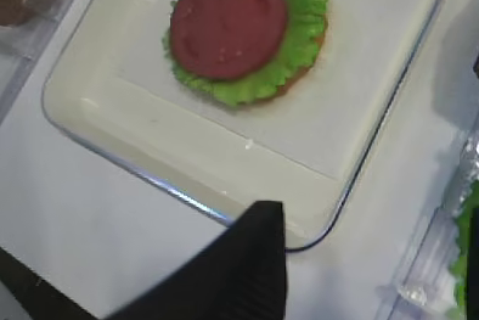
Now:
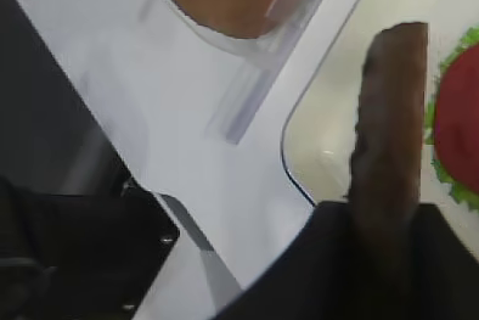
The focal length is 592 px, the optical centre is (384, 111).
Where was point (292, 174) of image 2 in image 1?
[53, 120]
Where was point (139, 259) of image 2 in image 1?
out of view
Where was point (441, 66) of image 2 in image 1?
[173, 3]
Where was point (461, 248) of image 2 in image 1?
on the gripper
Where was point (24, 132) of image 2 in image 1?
out of view
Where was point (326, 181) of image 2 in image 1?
[86, 126]
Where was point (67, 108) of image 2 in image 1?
out of view
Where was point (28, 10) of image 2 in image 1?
out of view
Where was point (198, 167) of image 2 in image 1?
out of view
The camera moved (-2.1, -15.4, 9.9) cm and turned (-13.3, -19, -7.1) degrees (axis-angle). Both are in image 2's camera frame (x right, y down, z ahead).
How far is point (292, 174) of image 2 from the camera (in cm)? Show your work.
In image 1: (53, 120)
Lens distortion: small
Without the rotation = (53, 120) rotated by (13.3, 19, 7.1) degrees = (281, -40)
Shift in y = -40 - 174 = -214 px
Pixels from centre = -40 - 111 = -151 px
Depth = (focal length * move down - pixels from centre * move ahead) / shift = (592 * (-15.4) - (-151) * 9.9) / (-214) = (-9116.8 - (-1494.9)) / (-214) = -7621.9 / (-214) = 35.6 cm
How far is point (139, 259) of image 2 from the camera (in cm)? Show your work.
In image 1: out of view, so can't triangulate
Depth: about 46.7 cm
